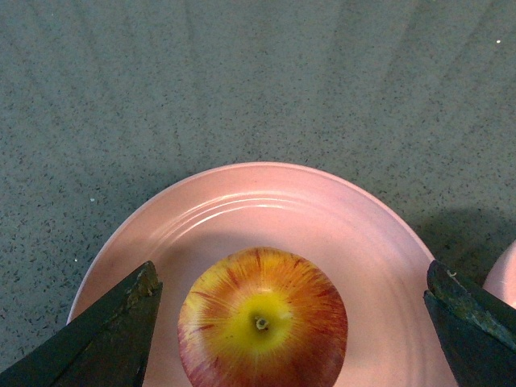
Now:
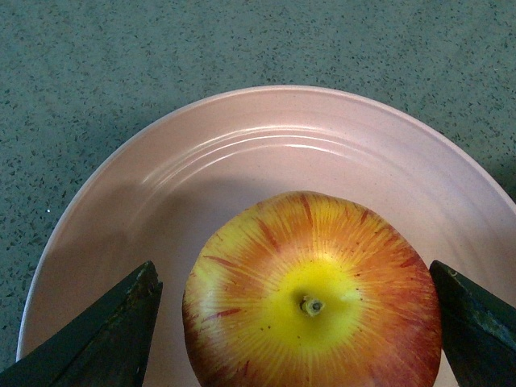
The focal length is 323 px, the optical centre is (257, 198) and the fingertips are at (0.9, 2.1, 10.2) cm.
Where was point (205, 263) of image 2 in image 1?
[192, 296]
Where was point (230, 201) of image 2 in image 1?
[216, 250]
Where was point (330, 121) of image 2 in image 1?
[292, 187]
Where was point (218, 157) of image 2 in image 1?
[208, 216]
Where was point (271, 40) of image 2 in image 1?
[251, 120]
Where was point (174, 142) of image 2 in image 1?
[173, 207]
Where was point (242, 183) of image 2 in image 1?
[225, 236]
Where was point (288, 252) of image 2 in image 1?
[245, 288]
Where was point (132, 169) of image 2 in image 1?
[142, 229]
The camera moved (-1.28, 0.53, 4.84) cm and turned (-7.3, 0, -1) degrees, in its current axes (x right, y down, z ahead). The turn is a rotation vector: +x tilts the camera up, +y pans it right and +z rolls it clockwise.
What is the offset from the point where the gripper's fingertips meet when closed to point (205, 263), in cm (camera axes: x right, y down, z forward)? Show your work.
Same point in image 1: (192, 296)
Lens distortion: small, but the point shifts too little to triangulate reliably
Depth ~ 8.4 cm
Right of the camera = (x - centre x) * depth / focal length = (205 - 257) * 8.4 / 323 = -1.4 cm
Down from the camera = (y - centre y) * depth / focal length = (263 - 198) * 8.4 / 323 = 1.7 cm
Offset = (right, down, depth) - fingertips = (-1.4, 1.7, 8.4) - (0.9, 2.1, 10.2) = (-2.3, -0.4, -1.8) cm
If I closed now, would that point be between the fingertips? maybe
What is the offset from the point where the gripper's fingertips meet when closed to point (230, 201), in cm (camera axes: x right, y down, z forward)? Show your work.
Same point in image 1: (216, 250)
Lens distortion: small, but the point shifts too little to triangulate reliably
Depth ~ 15.3 cm
Right of the camera = (x - centre x) * depth / focal length = (230 - 257) * 15.3 / 323 = -1.3 cm
Down from the camera = (y - centre y) * depth / focal length = (201 - 198) * 15.3 / 323 = 0.1 cm
Offset = (right, down, depth) - fingertips = (-1.3, 0.1, 15.3) - (0.9, 2.1, 10.2) = (-2.2, -2.0, 5.1) cm
If I closed now, would that point be between the fingertips? no
